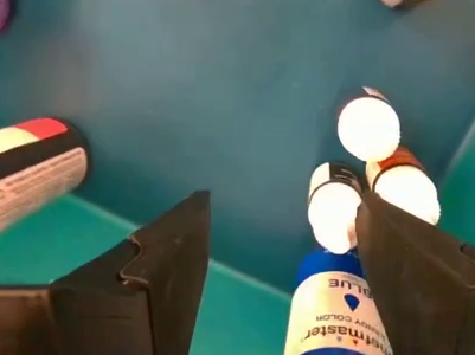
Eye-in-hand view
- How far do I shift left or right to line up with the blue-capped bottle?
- 0.5in to the right
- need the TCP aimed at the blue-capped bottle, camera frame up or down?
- down
